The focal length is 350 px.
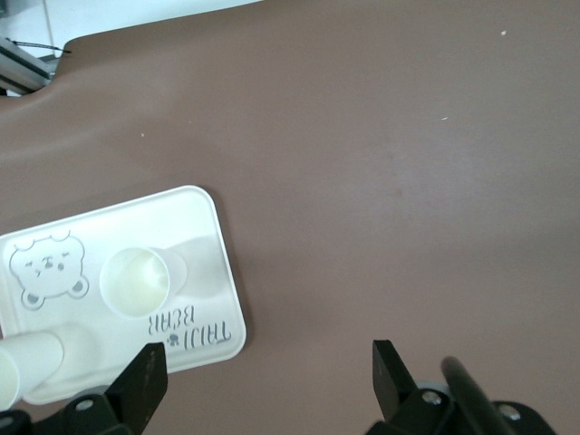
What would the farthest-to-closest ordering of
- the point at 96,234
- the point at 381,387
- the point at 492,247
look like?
the point at 96,234 → the point at 492,247 → the point at 381,387

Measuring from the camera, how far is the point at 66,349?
45.4cm

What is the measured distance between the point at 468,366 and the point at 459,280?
0.106 meters

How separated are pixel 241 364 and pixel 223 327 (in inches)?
2.07

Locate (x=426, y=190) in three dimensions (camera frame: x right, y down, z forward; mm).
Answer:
(166, -35, 433)

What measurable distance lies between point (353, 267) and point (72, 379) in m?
0.392

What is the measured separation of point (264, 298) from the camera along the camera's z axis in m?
0.442

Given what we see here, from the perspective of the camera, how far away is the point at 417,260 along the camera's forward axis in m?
0.432

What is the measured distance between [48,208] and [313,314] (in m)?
0.374

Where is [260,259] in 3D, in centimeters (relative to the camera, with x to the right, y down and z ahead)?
(-4.0, 5.1, 44.4)

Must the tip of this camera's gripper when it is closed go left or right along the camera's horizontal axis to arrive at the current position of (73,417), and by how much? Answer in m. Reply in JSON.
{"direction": "left", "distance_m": 0.051}

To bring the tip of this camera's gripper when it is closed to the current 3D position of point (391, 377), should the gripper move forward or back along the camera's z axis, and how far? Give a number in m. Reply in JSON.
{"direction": "back", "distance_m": 0.046}

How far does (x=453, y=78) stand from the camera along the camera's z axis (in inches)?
17.05

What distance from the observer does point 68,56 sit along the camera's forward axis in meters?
0.461

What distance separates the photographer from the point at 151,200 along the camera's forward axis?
44.9 cm

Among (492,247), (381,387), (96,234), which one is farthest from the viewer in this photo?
(96,234)

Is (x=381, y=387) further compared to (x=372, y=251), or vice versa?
(x=372, y=251)

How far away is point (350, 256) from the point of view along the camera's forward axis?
0.437m

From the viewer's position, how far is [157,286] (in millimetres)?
446

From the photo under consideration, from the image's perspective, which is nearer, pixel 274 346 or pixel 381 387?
pixel 381 387

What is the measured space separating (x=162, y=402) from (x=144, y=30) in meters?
0.485

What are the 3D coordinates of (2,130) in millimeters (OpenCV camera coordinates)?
(-388, -118, 465)

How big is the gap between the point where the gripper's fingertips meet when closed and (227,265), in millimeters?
284

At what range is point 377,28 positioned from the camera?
44.0cm

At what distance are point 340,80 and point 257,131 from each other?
0.123 m

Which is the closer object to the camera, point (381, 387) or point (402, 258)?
point (381, 387)

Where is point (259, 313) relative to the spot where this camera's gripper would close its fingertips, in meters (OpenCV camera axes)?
(-0.030, 0.059, 0.278)
